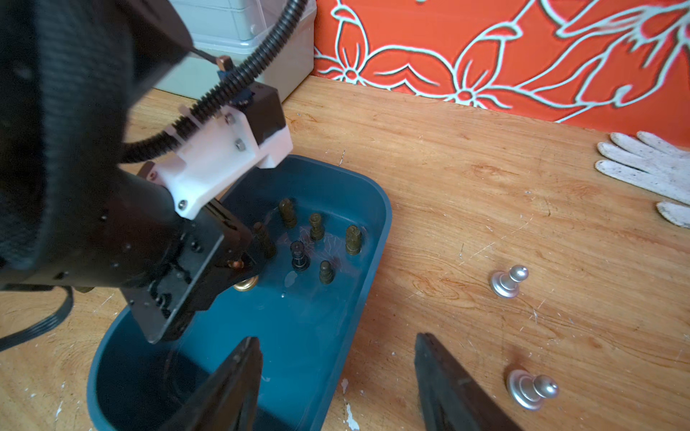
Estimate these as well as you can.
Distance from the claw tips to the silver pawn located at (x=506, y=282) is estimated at 0.218 m.
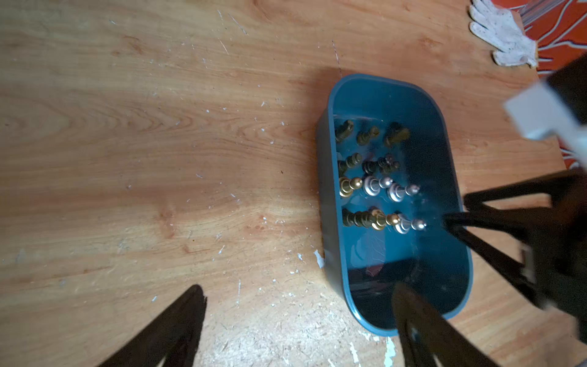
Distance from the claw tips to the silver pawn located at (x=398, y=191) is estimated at 0.229 m.
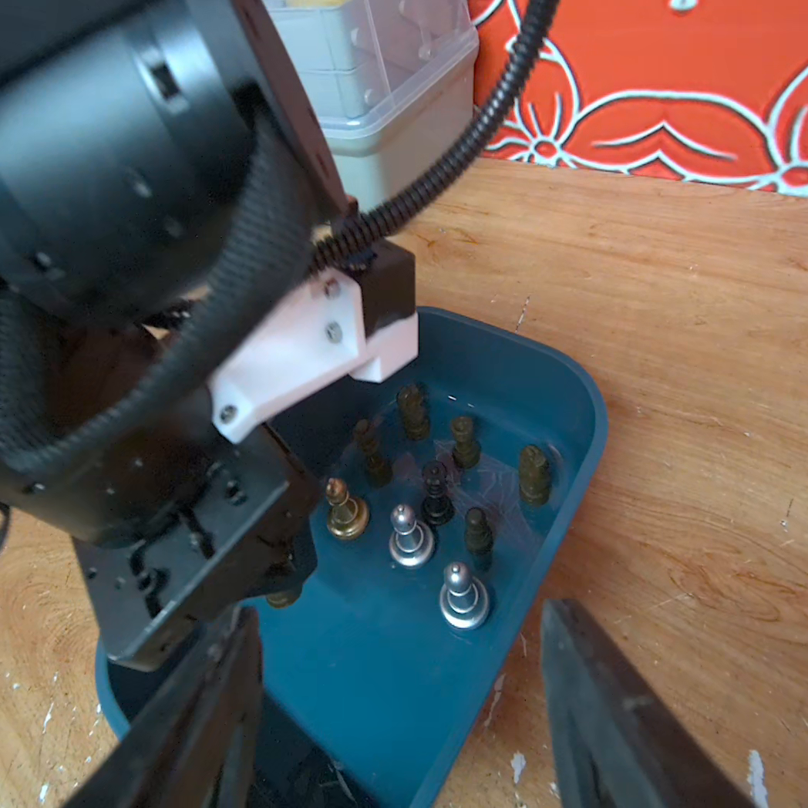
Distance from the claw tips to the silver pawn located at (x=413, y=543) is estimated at 0.195 m.
